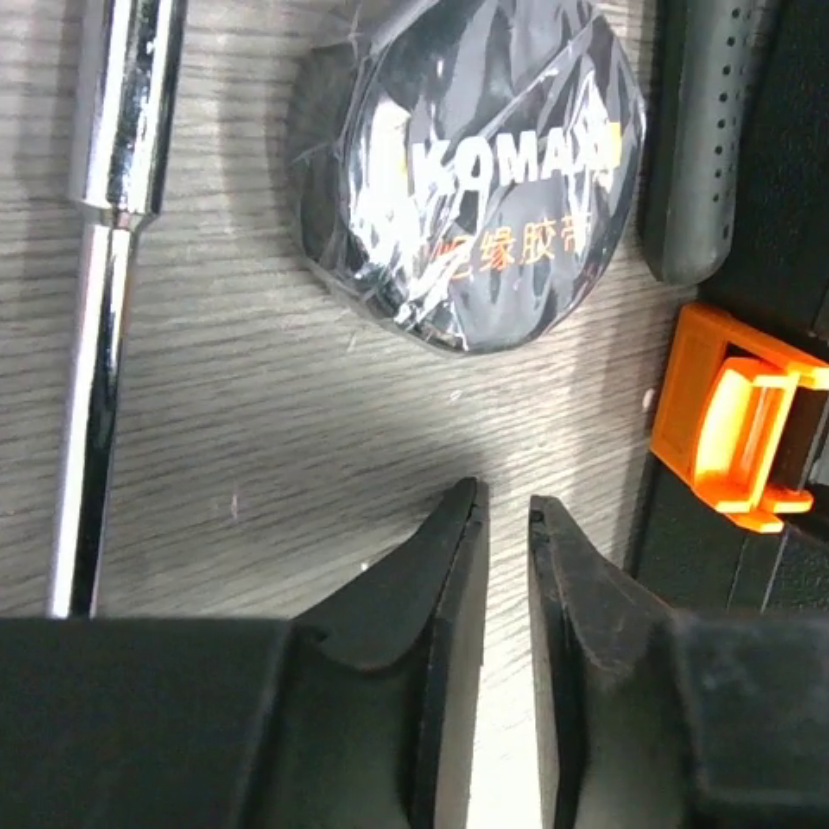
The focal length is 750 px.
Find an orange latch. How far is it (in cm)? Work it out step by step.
Location: (736, 372)
Endpoints: (713, 508), (770, 338)
Size in the image = sqrt((770 - 713)^2 + (508 - 338)^2) = 179 px
Actual size ≈ 3.7 cm
Distance from the camera = focal length * actual size / size in the image = 750 * 3.7 / 179 = 15.5 cm
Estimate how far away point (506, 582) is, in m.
0.17
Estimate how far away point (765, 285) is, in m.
0.16
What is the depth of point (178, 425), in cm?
10.6
